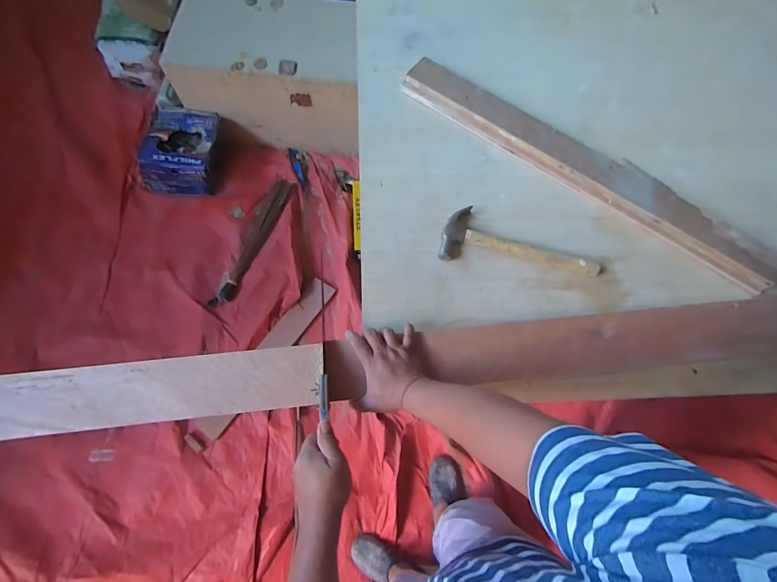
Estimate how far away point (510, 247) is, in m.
0.721
